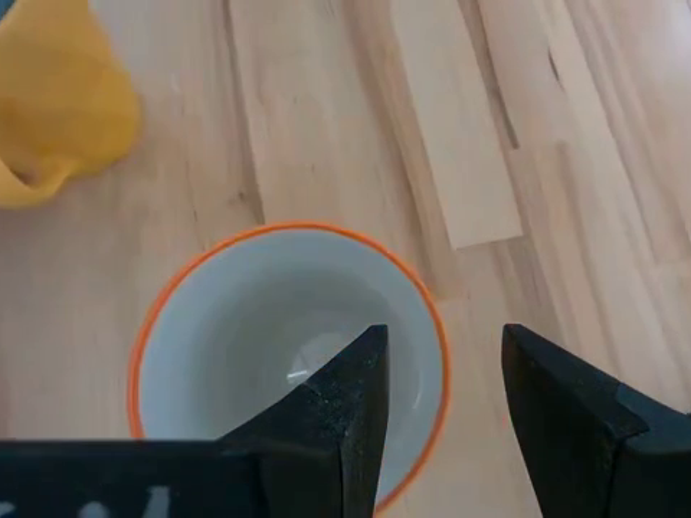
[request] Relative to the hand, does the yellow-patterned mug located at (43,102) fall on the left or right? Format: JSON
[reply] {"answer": "left"}
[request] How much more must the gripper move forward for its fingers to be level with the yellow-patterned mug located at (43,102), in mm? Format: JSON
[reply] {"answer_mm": 91}
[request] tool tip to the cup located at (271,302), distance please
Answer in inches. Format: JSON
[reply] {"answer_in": 2.5}
